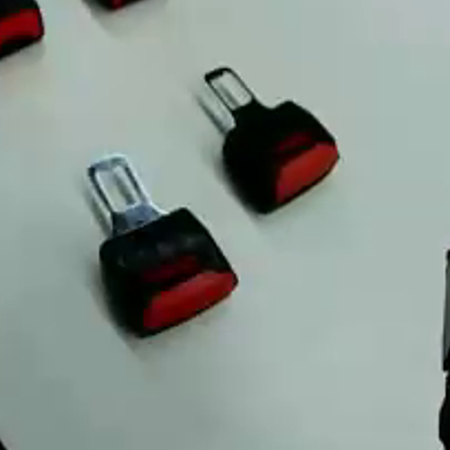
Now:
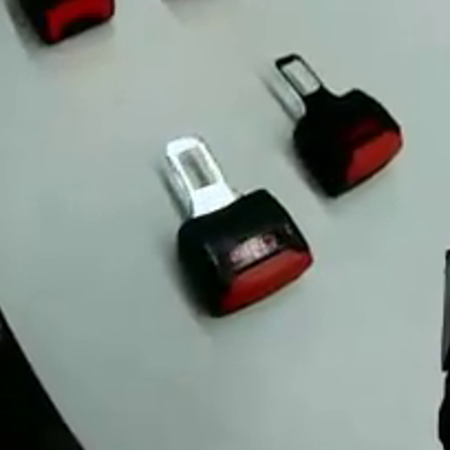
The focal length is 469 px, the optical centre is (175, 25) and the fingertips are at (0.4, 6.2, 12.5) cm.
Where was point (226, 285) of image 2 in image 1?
[149, 306]
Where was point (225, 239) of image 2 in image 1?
[147, 260]
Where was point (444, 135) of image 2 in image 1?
[394, 139]
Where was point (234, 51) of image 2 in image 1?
[165, 66]
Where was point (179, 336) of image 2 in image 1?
[107, 356]
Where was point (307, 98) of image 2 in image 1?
[237, 111]
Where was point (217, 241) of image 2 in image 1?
[139, 261]
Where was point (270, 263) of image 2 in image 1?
[192, 284]
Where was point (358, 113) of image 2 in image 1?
[289, 126]
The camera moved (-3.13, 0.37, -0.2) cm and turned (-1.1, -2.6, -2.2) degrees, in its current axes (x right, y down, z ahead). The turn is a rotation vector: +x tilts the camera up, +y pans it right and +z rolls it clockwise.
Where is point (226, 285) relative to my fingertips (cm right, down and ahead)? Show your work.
In image 1: (149, 306)
Lens distortion: too large to triangulate
Estimated depth: about 17.6 cm
Right of the camera: about 2.2 cm
Down from the camera: about 11.0 cm
Offset = (right, down, depth) - fingertips = (2.2, 11.0, 17.6) - (0.4, 6.2, 12.5) = (1.8, 4.8, 5.1) cm
Is that point where the fingertips would close? no
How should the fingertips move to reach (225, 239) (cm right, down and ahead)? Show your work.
In image 1: (147, 260)
Lens distortion: too large to triangulate
Estimated depth: about 18.8 cm
Right of the camera: about 2.2 cm
Down from the camera: about 9.3 cm
Offset = (right, down, depth) - fingertips = (2.2, 9.3, 18.8) - (0.4, 6.2, 12.5) = (1.8, 3.1, 6.3) cm
Is that point where the fingertips would close? no
